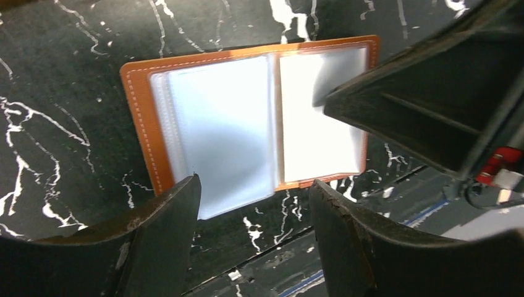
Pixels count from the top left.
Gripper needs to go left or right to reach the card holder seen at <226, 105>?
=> From the hand's current position, the card holder seen at <226, 105> is to the left.
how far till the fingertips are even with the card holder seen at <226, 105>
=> Along where the gripper points, the separation between its tips and the card holder seen at <226, 105> is 0.044 m.
